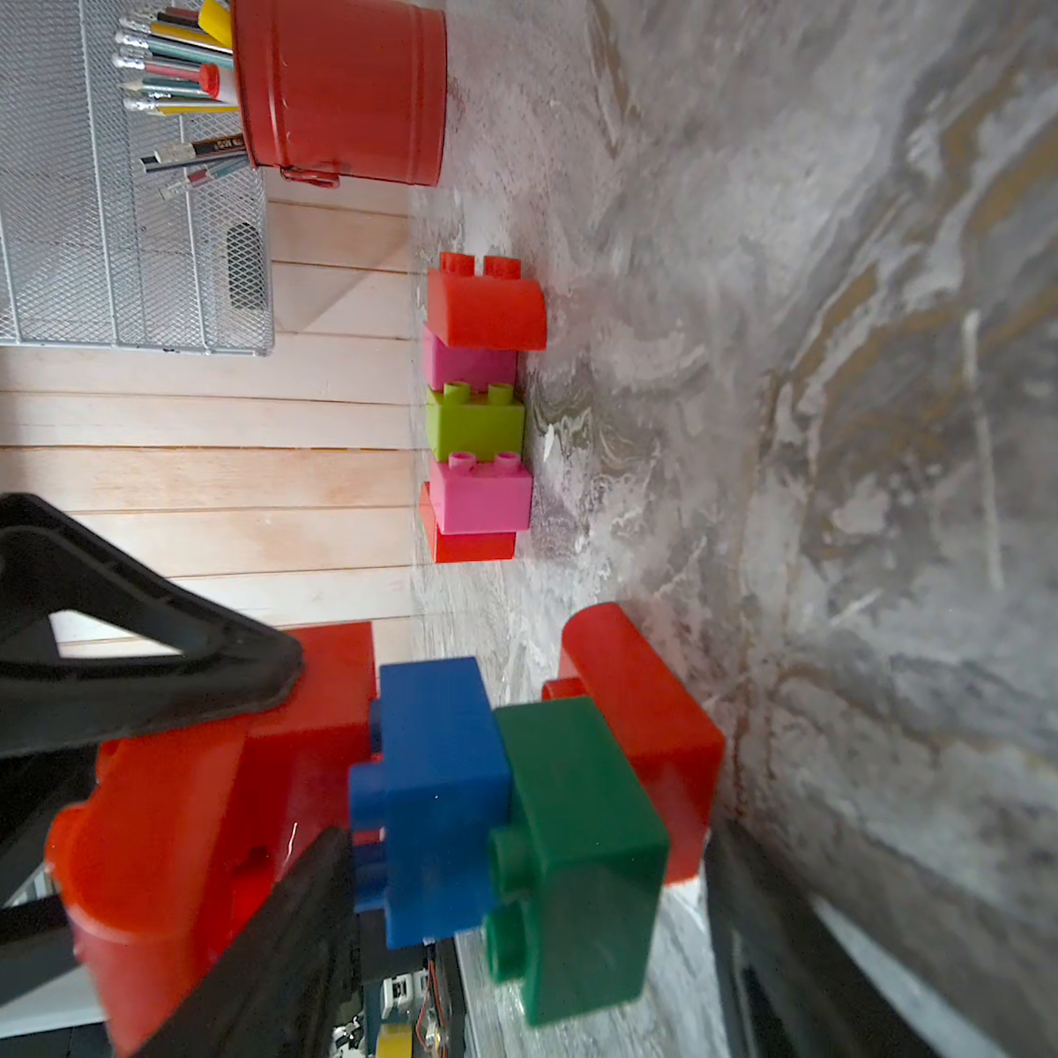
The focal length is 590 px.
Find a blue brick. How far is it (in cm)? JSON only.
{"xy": [433, 798], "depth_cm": 8.3}
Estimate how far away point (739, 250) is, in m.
0.096
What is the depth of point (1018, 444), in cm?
5.7
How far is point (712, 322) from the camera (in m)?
0.104
